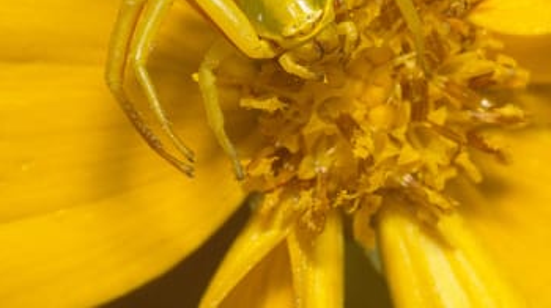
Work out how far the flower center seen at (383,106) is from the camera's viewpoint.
Around 11.1 centimetres.

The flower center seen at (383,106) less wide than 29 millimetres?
yes

